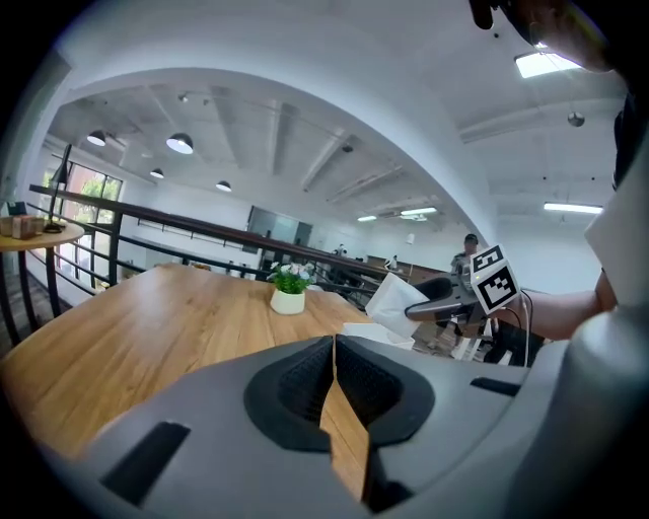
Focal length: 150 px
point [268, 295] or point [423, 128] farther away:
Point [423, 128]
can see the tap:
False
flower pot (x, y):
[289, 301]
